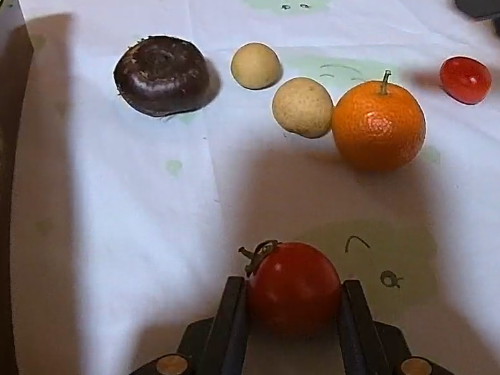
[request] To increase the gap between the orange at (x=378, y=125) and the red tomato at (x=464, y=78) by moving only the orange at (x=378, y=125), do I sweep it right or left in the image?
[reply] Left.
[request] Suppose a straight sweep across the picture passes the orange at (x=378, y=125) and then the red tomato at (x=464, y=78). Does it end on the left or right side?
[reply] Right.
